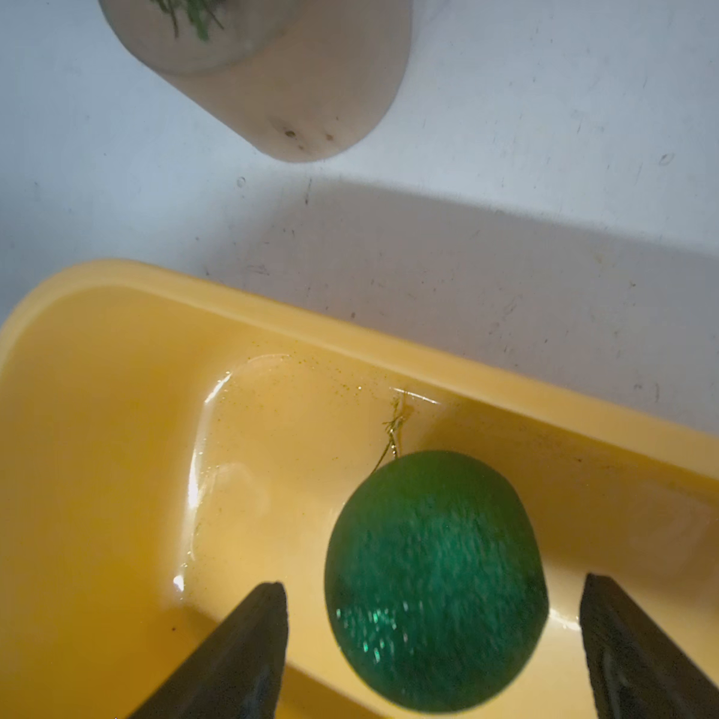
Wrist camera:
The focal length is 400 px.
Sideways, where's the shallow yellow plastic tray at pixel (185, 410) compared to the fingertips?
Estimate: 3.4 inches left.
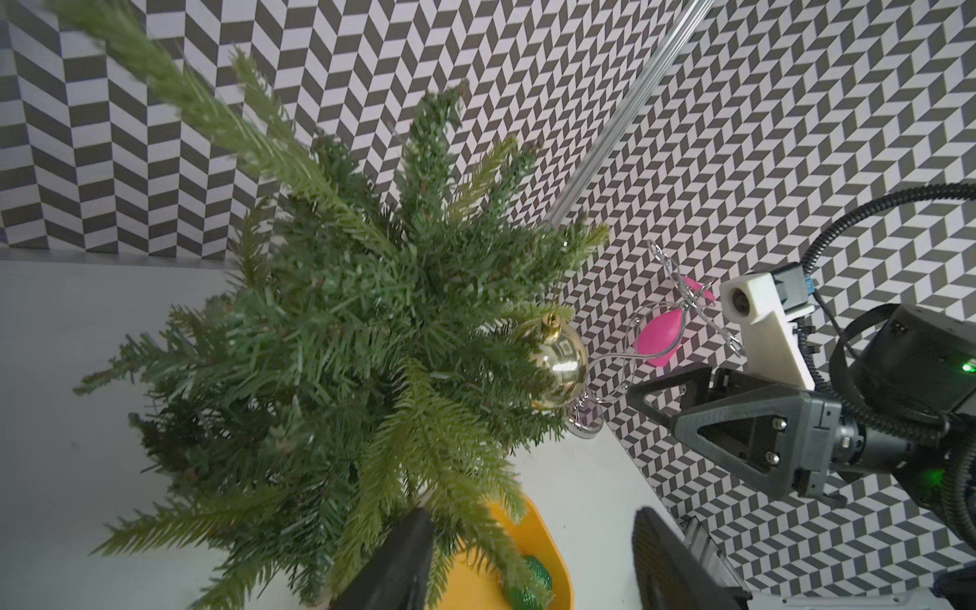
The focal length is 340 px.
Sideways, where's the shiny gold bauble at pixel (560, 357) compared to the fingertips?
Estimate: 1.3 inches right.
